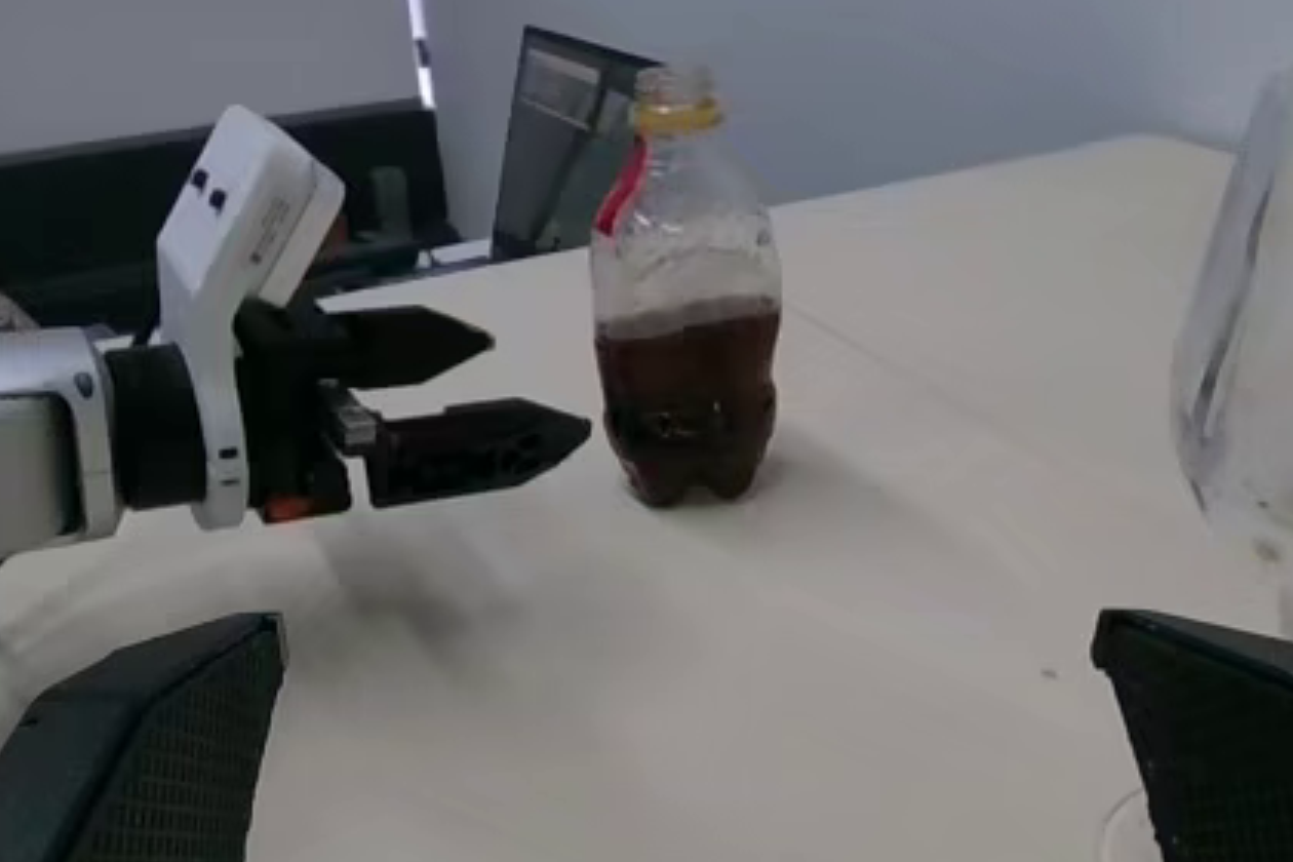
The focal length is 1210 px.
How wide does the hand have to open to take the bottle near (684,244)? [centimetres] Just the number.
6.5
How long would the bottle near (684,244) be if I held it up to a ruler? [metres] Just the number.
0.148
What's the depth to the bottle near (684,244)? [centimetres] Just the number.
40.2
